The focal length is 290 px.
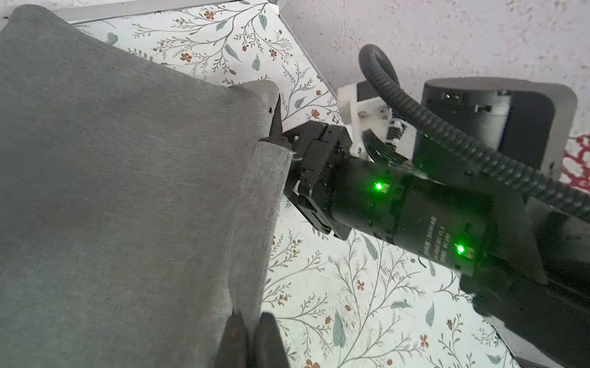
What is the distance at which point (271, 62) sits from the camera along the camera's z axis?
1.327ft

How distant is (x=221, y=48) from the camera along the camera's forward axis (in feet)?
1.22

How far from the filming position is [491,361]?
1.334 ft

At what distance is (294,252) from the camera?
1.059 ft

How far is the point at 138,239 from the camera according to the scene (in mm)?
224

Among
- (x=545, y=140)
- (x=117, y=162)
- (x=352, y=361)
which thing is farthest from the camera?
(x=352, y=361)

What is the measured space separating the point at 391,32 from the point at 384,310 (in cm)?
37.0

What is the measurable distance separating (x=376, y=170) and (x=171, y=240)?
17.5cm

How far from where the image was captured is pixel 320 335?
1.005 feet

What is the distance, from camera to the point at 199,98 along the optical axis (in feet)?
0.99

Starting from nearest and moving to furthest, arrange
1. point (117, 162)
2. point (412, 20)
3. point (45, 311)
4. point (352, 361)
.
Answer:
point (45, 311)
point (117, 162)
point (352, 361)
point (412, 20)

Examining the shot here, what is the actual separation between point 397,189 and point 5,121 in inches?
12.11

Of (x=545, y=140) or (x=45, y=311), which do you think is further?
(x=45, y=311)

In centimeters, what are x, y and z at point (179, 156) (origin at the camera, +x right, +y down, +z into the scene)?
(-11.3, -2.5, 26.3)

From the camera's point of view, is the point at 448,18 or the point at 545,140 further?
the point at 448,18

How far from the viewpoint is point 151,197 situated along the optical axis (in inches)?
9.43

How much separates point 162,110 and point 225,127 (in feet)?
0.22

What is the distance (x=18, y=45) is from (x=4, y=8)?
3.66 inches

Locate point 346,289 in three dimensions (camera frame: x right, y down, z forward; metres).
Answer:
(0.055, 0.111, 0.339)

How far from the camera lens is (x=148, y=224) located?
232mm

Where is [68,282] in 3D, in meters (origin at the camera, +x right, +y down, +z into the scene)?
(-0.167, 0.068, 0.194)

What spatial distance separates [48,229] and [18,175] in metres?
0.05

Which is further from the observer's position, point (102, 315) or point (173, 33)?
point (173, 33)
